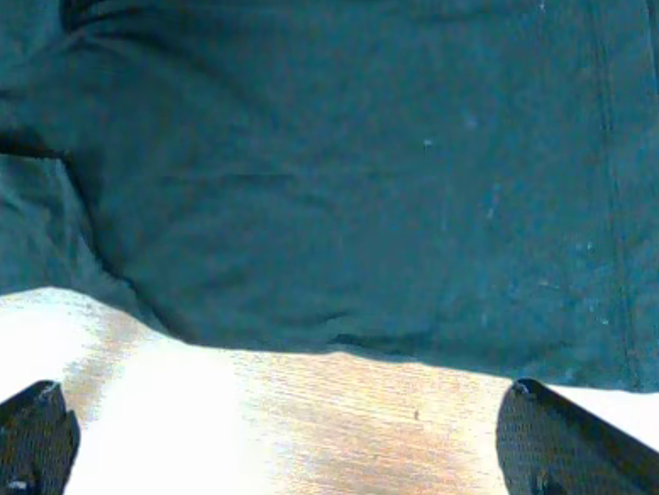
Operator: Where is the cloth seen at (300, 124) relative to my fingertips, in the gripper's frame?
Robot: right: 0.009 metres, down: 0.024 metres, forward: 0.262 metres
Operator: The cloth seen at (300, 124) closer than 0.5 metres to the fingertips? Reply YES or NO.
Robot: YES
